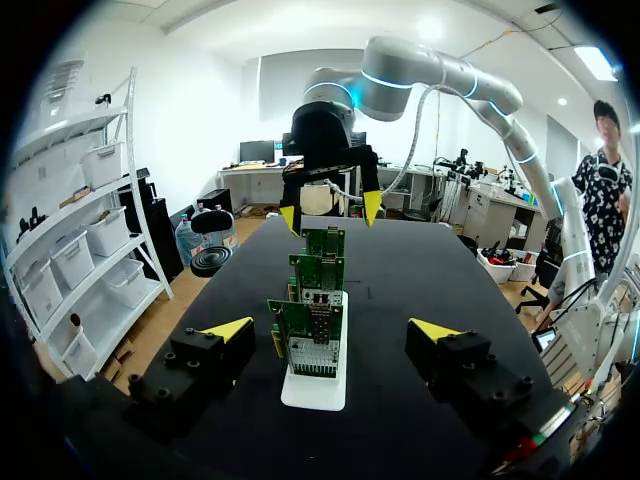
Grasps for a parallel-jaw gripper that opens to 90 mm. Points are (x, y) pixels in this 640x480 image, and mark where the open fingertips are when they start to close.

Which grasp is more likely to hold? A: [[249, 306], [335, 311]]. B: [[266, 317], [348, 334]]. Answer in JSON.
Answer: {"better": "B", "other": "slips"}

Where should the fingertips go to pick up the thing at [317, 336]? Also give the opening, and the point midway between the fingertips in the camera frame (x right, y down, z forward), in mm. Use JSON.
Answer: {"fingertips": [[261, 319], [354, 327]], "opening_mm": 85, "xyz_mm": [-21, 71, 177]}

